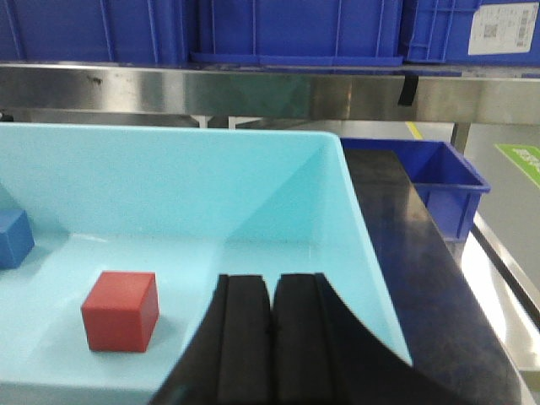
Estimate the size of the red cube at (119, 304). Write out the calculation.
Real span ~ 4.7 cm
Edges: (119, 272), (119, 350)
Span in pixels = 350 - 272 = 78 px
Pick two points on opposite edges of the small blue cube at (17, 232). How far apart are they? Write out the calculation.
Real span ~ 4.6 cm
Edges: (17, 209), (17, 267)
Span in pixels = 267 - 209 = 58 px
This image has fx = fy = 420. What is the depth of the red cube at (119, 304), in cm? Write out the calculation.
Depth = focal length * real span / span in pixels = 420 * 4.7 / 78 = 25.3 cm
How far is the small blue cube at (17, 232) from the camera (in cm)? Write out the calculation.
Depth = focal length * real span / span in pixels = 420 * 4.6 / 58 = 33.3 cm
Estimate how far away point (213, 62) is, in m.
0.665
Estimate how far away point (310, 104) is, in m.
0.550
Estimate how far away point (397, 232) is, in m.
0.401
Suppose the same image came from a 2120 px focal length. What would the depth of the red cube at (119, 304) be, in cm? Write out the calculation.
Depth = focal length * real span / span in pixels = 2120 * 4.7 / 78 = 127.7 cm
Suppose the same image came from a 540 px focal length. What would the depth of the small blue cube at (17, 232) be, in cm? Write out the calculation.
Depth = focal length * real span / span in pixels = 540 * 4.6 / 58 = 42.8 cm
